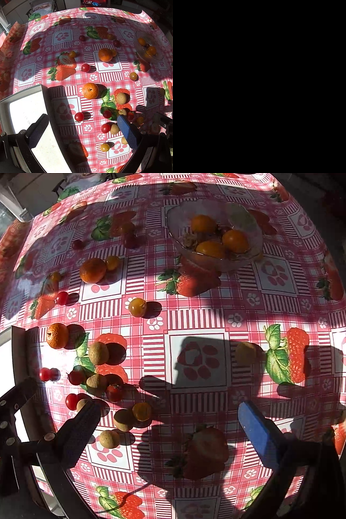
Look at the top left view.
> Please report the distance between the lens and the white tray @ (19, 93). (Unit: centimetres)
Roughly 16.4 cm from the viewpoint.
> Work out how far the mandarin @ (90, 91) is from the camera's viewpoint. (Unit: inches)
6.6 in.
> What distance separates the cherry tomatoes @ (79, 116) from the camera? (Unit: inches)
That's 6.6 in.
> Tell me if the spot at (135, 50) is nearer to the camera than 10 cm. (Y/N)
N.
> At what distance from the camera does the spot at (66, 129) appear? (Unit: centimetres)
Its depth is about 17.7 cm.
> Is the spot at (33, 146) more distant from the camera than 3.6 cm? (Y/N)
Y.
